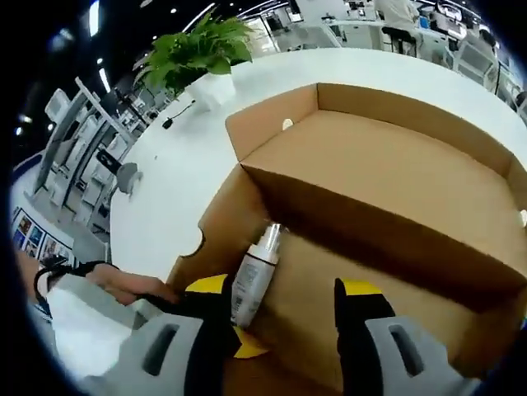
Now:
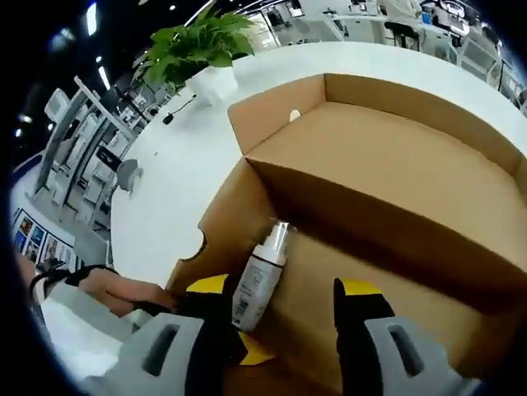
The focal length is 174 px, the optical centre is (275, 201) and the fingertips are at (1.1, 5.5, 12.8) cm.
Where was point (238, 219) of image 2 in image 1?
[234, 221]
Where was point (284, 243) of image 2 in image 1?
[276, 243]
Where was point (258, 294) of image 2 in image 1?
[252, 290]
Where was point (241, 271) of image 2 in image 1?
[237, 268]
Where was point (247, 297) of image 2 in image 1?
[241, 293]
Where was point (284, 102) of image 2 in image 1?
[278, 112]
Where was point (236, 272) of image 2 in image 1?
[233, 271]
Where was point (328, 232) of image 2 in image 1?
[316, 232]
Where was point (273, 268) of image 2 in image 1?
[267, 266]
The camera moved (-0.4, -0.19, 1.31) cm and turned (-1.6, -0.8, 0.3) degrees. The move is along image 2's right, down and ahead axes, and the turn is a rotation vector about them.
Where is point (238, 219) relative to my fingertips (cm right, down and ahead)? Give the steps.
Same point in image 1: (234, 221)
Lens distortion: small
With the camera's turn undone = (234, 221) rotated by (1.6, 0.8, -0.3) degrees = (237, 216)
Parallax in y = 216 - 219 = -3 px, too small to triangulate
Depth by eye ~ 13.4 cm
Right of the camera = (x - centre x) * depth / focal length = (238 - 275) * 13.4 / 174 = -2.8 cm
Down from the camera = (y - centre y) * depth / focal length = (219 - 201) * 13.4 / 174 = 1.4 cm
From the fingertips = (right, down, depth) - fingertips = (-2.8, 1.4, 13.4) - (1.1, 5.5, 12.8) = (-3.9, -4.1, 0.6) cm
Is that point where the fingertips would close? no
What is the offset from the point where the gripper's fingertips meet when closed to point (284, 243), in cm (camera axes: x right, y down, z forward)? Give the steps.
Same point in image 1: (276, 243)
Lens distortion: small
With the camera's turn undone = (276, 243) rotated by (1.6, 0.8, -0.3) degrees = (279, 238)
Parallax in x = 279 - 284 = -5 px, too small to triangulate
Depth by eye ~ 16.0 cm
Right of the camera = (x - centre x) * depth / focal length = (284 - 275) * 16.0 / 174 = 0.8 cm
Down from the camera = (y - centre y) * depth / focal length = (243 - 201) * 16.0 / 174 = 3.9 cm
From the fingertips = (right, down, depth) - fingertips = (0.8, 3.9, 16.0) - (1.1, 5.5, 12.8) = (-0.3, -1.6, 3.2) cm
Is that point where the fingertips would close? no
